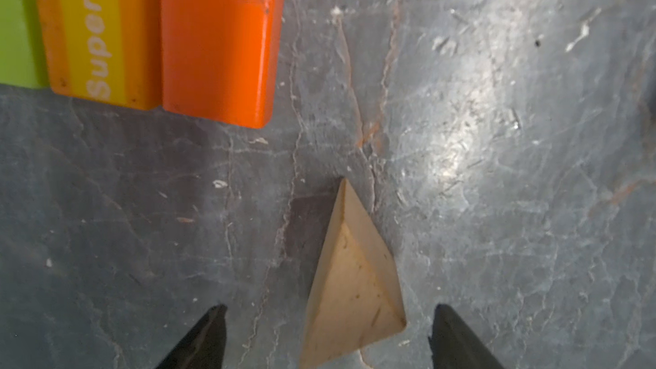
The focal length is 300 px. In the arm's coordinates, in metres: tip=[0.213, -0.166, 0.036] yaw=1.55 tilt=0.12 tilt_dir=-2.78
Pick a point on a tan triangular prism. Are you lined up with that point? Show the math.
Tan triangular prism: pixel (355, 312)
Going straight down, the gripper lands at: (328, 325)
Offset right in the picture ≈ 0.008 m
Offset up in the picture ≈ 0.007 m
Picture right, in the arm's axes = (cos(yaw), sin(yaw)) = (cos(1.55), sin(1.55)) = (0.021, 1.000)
Picture up, in the arm's axes = (-sin(yaw), cos(yaw)) = (-1.000, 0.021)
Move = offset right * picture right + offset up * picture up = 0.008 * (0.021, 1.000) + 0.007 * (-1.000, 0.021) = (-0.007, 0.008) m
New position = tip + move = (0.213, -0.166) + (-0.007, 0.008) = (0.206, -0.158) m
Distance to move = sqrt((-0.007)^2 + 0.008^2) = 0.011 m
Lined up (within 0.02 m)? 0.011 < 0.02, so yes
